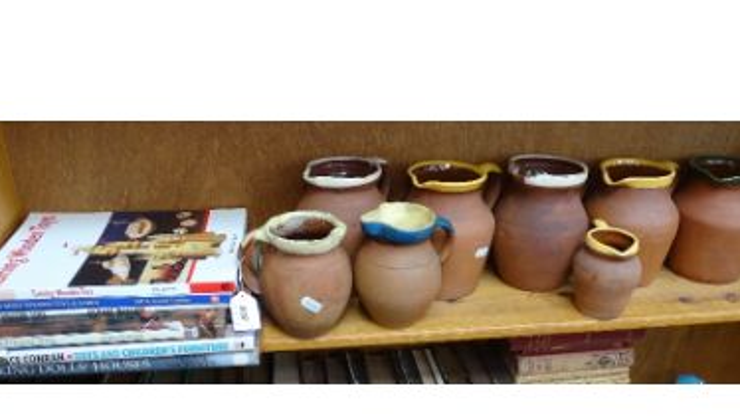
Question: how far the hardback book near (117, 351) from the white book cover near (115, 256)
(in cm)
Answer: 10 centimeters

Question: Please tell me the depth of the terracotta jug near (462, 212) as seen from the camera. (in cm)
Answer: 91 centimeters

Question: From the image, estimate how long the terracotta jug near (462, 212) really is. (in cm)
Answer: 14 centimeters

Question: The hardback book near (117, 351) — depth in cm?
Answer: 83 centimeters

